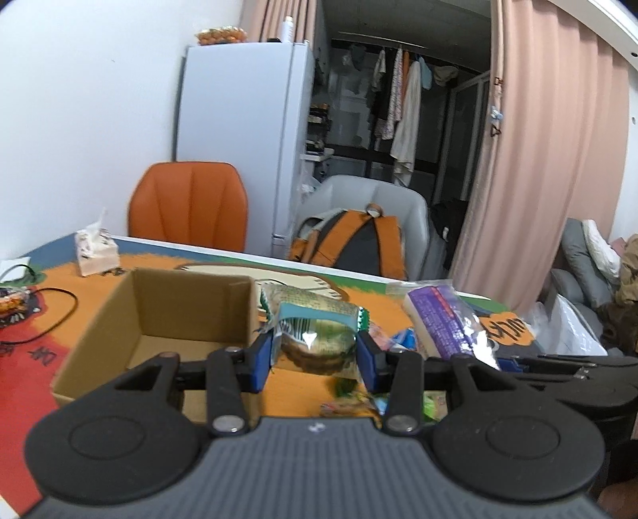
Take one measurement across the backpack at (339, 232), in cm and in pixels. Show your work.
True span ≈ 35.2 cm
Edges: (300, 226), (404, 244)
Apparent span = √((404 - 300)² + (244 - 226)²) = 106 px
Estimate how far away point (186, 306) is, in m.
0.336
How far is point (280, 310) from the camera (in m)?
0.149
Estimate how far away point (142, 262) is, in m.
0.553
